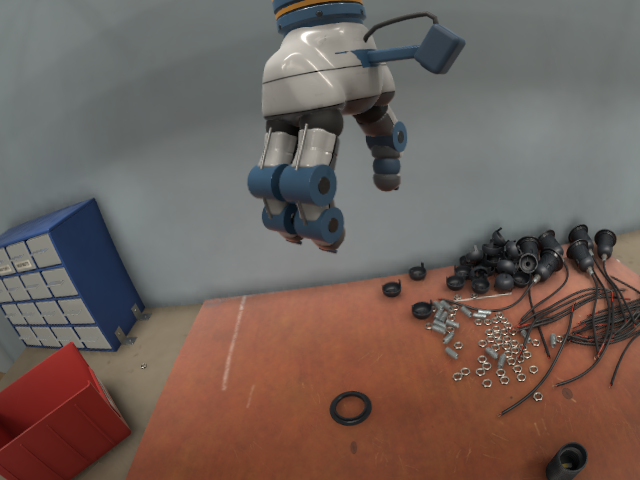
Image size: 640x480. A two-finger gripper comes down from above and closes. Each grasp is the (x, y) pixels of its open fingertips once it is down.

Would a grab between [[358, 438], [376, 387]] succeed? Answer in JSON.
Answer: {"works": false, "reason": "slips"}

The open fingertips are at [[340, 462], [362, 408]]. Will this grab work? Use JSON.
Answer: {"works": false, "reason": "finger_hits_object"}

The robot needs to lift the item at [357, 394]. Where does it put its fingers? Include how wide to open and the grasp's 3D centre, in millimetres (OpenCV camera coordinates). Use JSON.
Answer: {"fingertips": [[325, 412], [375, 401]], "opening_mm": 69, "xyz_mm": [40, 223, 400]}

